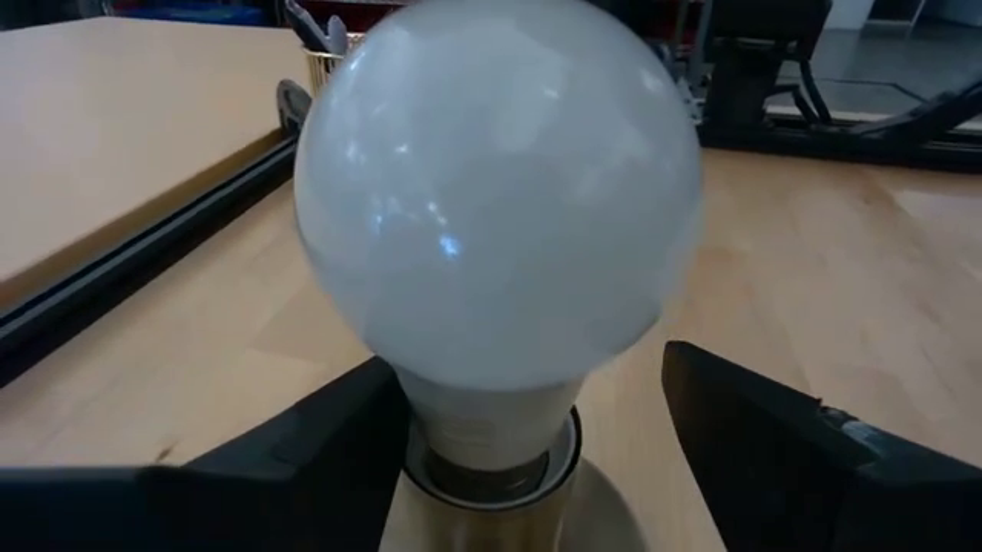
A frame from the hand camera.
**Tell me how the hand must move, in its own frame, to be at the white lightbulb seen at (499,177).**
0.9 cm left, 4.7 cm up and 3.8 cm back.

